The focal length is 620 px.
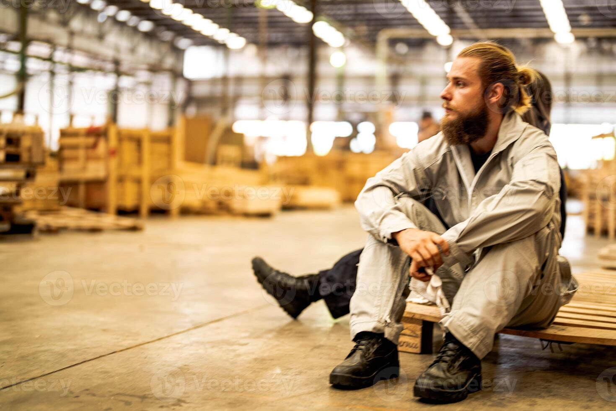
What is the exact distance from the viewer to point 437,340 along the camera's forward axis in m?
3.06

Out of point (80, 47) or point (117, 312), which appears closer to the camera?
point (117, 312)

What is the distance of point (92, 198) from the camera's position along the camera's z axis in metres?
10.3

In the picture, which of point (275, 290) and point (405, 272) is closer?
point (405, 272)

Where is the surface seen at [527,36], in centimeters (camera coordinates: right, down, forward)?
(557, -430, 1564)

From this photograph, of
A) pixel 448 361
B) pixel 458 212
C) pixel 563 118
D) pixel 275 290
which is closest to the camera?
pixel 448 361

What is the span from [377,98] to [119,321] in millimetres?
21407

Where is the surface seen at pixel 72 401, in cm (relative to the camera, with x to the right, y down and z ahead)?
(-77, 64, 202)

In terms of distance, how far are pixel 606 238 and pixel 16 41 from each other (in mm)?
19478

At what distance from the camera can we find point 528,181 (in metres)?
2.22

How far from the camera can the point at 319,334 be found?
3123 millimetres

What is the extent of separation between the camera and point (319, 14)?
2242 cm

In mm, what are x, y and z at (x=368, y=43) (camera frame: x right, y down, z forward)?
(2716, -7215, 27422)

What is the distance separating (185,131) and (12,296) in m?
10.8

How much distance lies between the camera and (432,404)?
208cm

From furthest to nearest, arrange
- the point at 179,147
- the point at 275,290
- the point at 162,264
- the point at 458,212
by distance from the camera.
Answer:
the point at 179,147 → the point at 162,264 → the point at 275,290 → the point at 458,212

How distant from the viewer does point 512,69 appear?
248cm

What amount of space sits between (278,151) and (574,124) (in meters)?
14.0

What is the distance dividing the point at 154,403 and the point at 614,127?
35.4 feet

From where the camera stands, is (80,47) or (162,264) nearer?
(162,264)

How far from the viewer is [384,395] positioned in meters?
2.15

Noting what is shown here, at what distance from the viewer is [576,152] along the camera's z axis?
29.0 meters

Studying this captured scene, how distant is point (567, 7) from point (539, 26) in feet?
9.65
